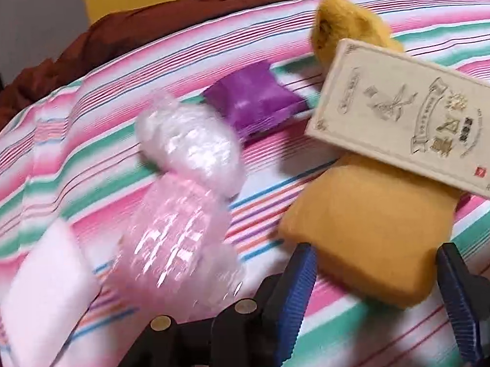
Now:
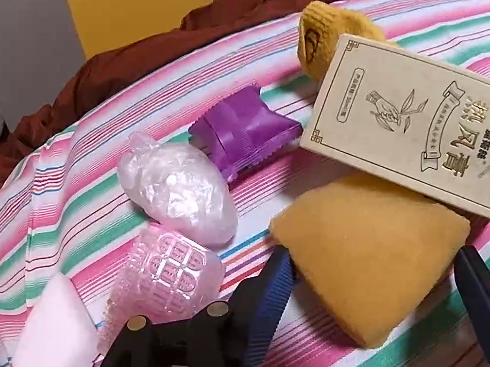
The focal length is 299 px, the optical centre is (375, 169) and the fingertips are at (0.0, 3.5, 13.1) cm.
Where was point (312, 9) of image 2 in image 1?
[327, 2]
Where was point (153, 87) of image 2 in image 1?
[164, 51]
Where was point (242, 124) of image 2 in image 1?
[255, 93]
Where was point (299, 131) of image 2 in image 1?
[305, 106]
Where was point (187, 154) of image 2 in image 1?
[207, 113]
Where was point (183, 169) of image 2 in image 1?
[205, 126]
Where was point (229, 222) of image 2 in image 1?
[239, 177]
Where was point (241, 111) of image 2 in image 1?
[254, 81]
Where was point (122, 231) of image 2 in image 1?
[129, 182]
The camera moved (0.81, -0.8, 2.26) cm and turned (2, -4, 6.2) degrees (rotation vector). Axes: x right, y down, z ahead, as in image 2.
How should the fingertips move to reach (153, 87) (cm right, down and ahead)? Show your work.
In image 1: (164, 51)
Lens distortion: large, but it mostly cancels out here
With the camera's turn undone = (164, 51) rotated by (-2, 4, -6.2) degrees = (186, 89)
Disparity in x = 186 - 153 = 33 px
Pixels from centre = 186 - 375 = -189 px
Depth = (focal length × move right - pixels from centre × move ahead) / disparity = (299 × 0.81 - (-189) × 2.26) / 33 = (242.19 - (-427.14)) / 33 = 669.33 / 33 = 20.3 cm
Right of the camera ≈ -19.7 cm
Down from the camera ≈ -7.3 cm
From the fingertips = (right, down, depth) - fingertips = (-19.7, -7.3, 20.3) - (0.0, 3.5, 13.1) = (-19.7, -10.8, 7.2) cm
Would closing now pinch that exact spot? no
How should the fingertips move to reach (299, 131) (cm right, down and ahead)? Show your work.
In image 1: (305, 106)
Lens distortion: small
With the camera's turn undone = (305, 106) rotated by (-2, 4, -6.2) degrees = (321, 124)
Disparity in x = 321 - 299 = 22 px
Pixels from centre = 321 - 375 = -54 px
Depth = (focal length × move right - pixels from centre × move ahead) / disparity = (299 × 0.81 - (-54) × 2.26) / 22 = (242.19 - (-122.04)) / 22 = 364.23 / 22 = 16.6 cm
Right of the camera = (x - centre x) × depth / focal length = (299 - 375) × 16.6 / 299 = -4.2 cm
Down from the camera = (y - centre y) × depth / focal length = (131 - 169) × 16.6 / 299 = -2.1 cm
From the fingertips = (right, down, depth) - fingertips = (-4.2, -2.1, 16.6) - (0.0, 3.5, 13.1) = (-4.2, -5.6, 3.5) cm
Would closing now pinch that exact spot? no
